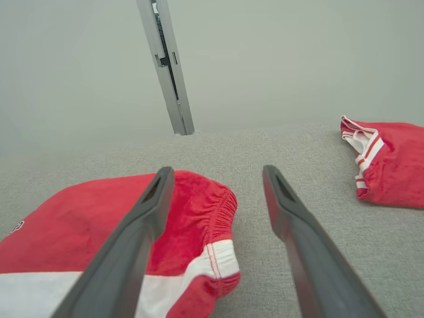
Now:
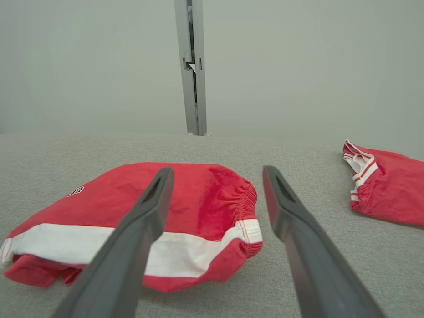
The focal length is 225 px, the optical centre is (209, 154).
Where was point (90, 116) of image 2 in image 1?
[72, 132]
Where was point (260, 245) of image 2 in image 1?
[236, 277]
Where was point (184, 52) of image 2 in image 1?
[155, 48]
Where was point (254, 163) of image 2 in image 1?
[240, 158]
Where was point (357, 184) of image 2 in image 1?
[362, 167]
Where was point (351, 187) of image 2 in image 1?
[355, 171]
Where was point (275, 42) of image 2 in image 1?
[251, 21]
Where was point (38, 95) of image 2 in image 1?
[16, 118]
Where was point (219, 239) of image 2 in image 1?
[183, 275]
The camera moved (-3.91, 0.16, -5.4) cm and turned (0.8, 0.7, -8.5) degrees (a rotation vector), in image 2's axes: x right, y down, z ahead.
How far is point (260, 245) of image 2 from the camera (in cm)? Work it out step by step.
Match in image 1: (236, 277)
Lens distortion: small
Without the rotation = (236, 277) rotated by (-0.8, -0.7, 8.5) degrees = (215, 283)
Disparity in x = 215 − 260 = -45 px
Pixels from centre = 215 − 209 = 6 px
Depth = (focal length × move right − pixels from centre × move ahead) / disparity = (225 × (-3.91) − 6 × (-5.4)) / (-45) = (-879.75 − (-32.4)) / (-45) = -847.35 / (-45) = 18.8 cm
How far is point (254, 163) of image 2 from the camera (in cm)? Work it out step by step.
Match in image 1: (240, 158)
Lens distortion: small
Without the rotation = (240, 158) rotated by (-0.8, -0.7, 8.5) degrees = (236, 165)
Disparity in x = 236 − 254 = -18 px
Pixels from centre = 236 − 209 = 27 px
Depth = (focal length × move right − pixels from centre × move ahead) / disparity = (225 × (-3.91) − 27 × (-5.4)) / (-18) = (-879.75 − (-145.8)) / (-18) = -733.95 / (-18) = 40.8 cm
